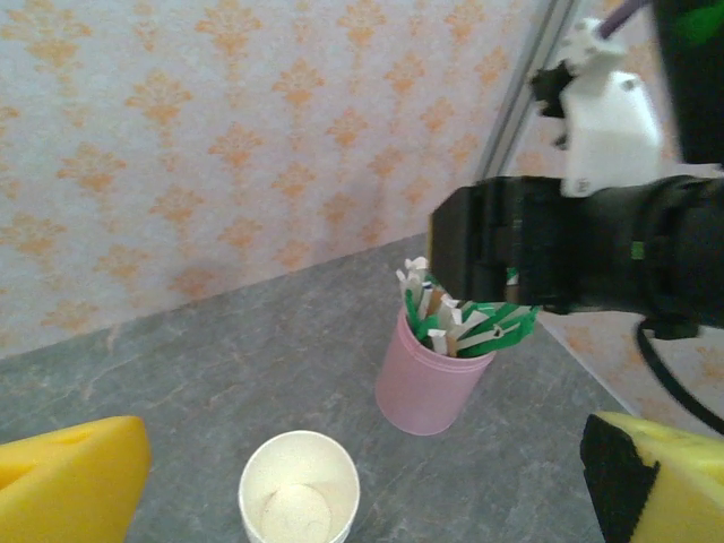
* **which nearer the spot at pixel (325, 213) vs the lidless paper cup seen at (299, 503):** The lidless paper cup seen at (299, 503).
* **the spot at pixel (356, 227) distance to camera:** 689 mm.
* **Distance (the spot at pixel (163, 180), the lidless paper cup seen at (299, 503)):** 351 mm.
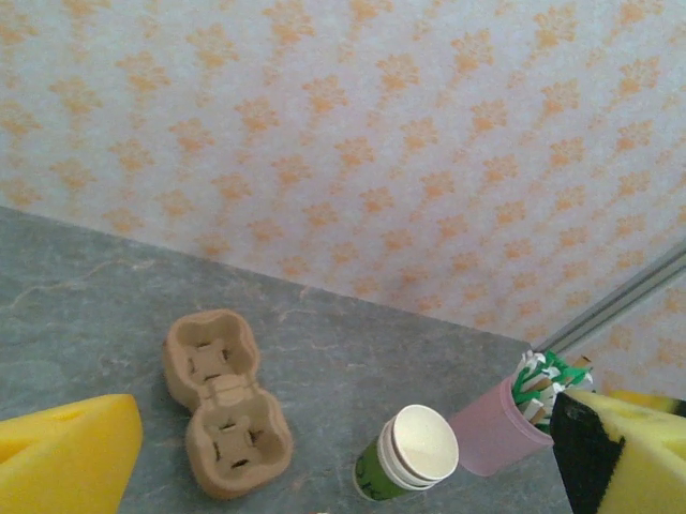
* **which nearer the pink straw holder seen at (498, 428) vs the spot at pixel (621, 450):** The spot at pixel (621, 450).
* **the spot at pixel (376, 91) distance to camera:** 536 mm.
* **Distance (the pink straw holder seen at (498, 428), the spot at pixel (552, 65)):** 495 mm.
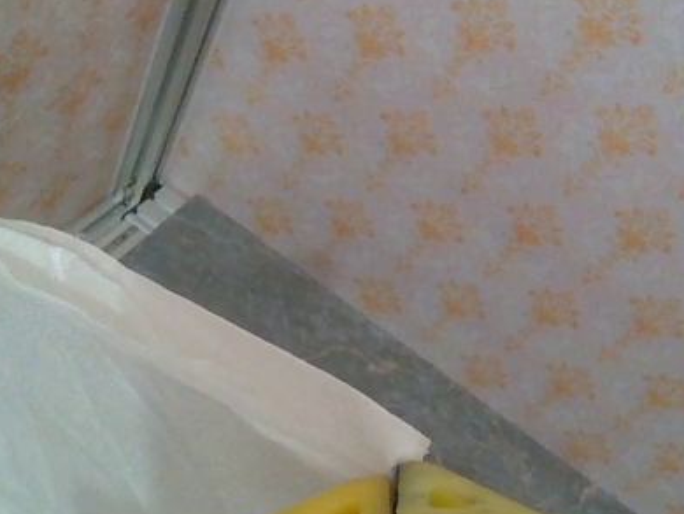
* **which nearer the white napkin seen at (127, 423) vs the spot at pixel (439, 2):** The white napkin seen at (127, 423).
* **the spot at pixel (513, 86) distance to camera:** 554 mm.
* **Distance (the white napkin seen at (127, 423), the spot at pixel (590, 355)):** 612 mm.
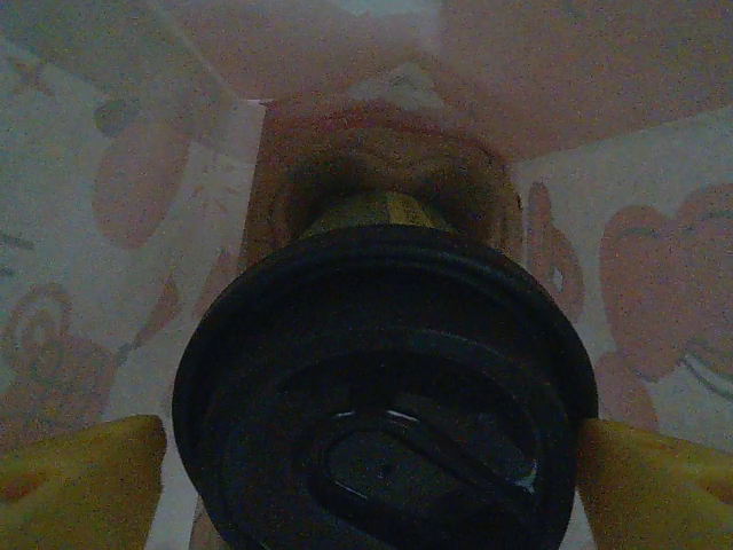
* **the takeout coffee seen at (385, 390) distance to camera:** 79 mm.
* **Distance (the takeout coffee seen at (385, 390), the spot at pixel (243, 460)):** 30 mm.
